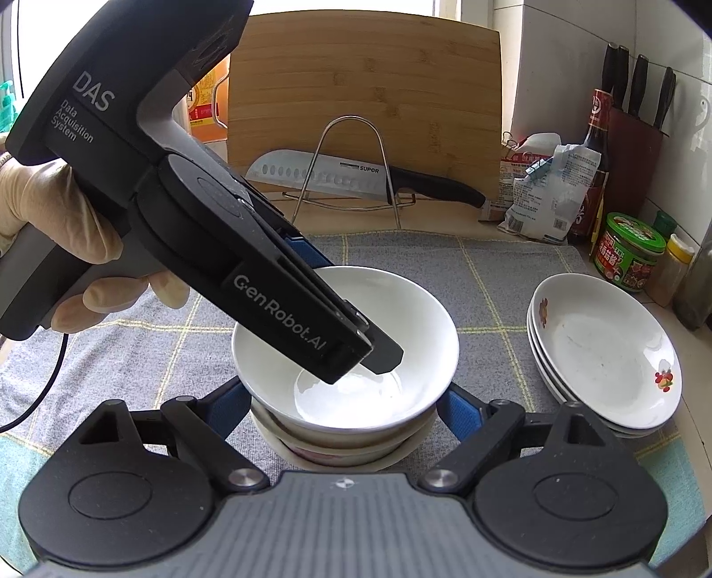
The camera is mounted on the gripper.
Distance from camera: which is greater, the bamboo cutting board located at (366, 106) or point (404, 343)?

The bamboo cutting board located at (366, 106).

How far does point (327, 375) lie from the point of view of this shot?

10.2 centimetres.

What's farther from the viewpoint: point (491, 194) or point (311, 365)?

Point (491, 194).

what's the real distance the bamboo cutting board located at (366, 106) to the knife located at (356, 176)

9.1 centimetres.

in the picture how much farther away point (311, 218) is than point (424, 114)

9.0 centimetres.

